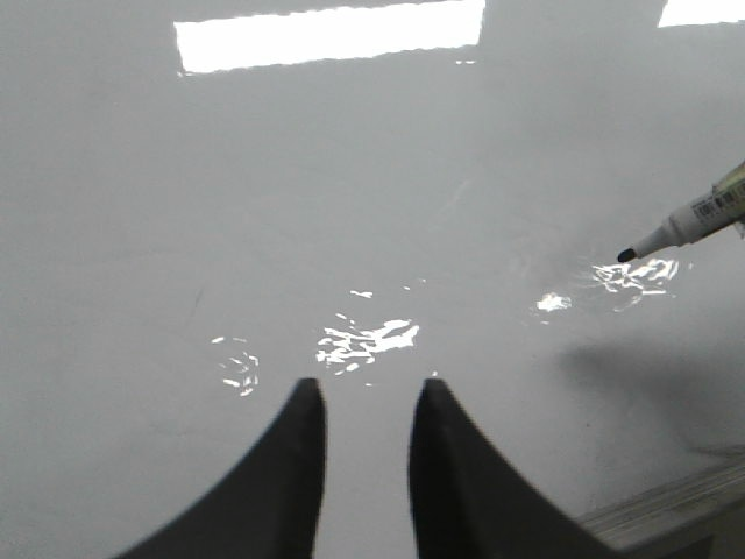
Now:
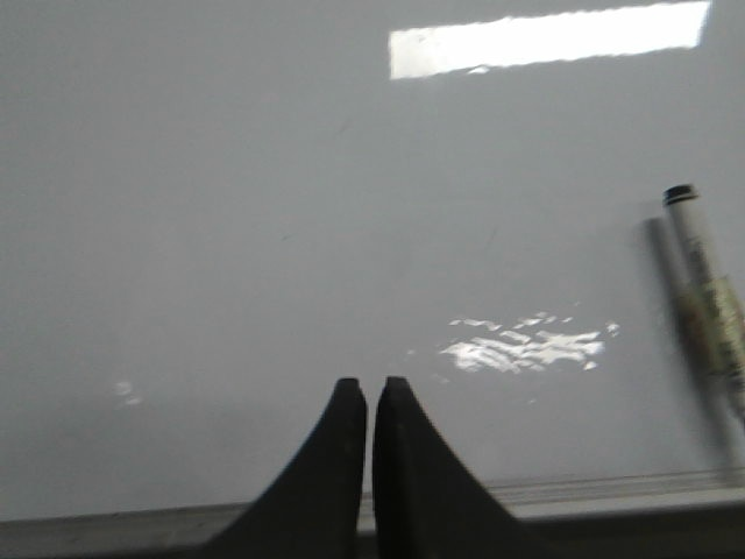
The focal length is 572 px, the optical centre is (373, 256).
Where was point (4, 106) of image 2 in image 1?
out of view
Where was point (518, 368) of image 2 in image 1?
hidden
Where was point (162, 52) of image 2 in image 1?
out of view
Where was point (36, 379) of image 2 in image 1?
out of view
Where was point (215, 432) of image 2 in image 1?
out of view
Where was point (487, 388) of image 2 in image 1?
hidden
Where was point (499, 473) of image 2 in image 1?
out of view
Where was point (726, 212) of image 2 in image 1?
[456, 247]
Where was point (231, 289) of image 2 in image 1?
out of view
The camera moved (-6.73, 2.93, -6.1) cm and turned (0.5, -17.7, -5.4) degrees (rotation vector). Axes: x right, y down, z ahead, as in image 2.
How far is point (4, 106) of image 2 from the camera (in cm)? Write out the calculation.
In image 1: out of view, so can't triangulate
Depth by eye ~ 33.1 cm
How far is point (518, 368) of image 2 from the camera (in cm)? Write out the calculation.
In image 1: hidden, so can't triangulate
Depth by eye ~ 29.3 cm
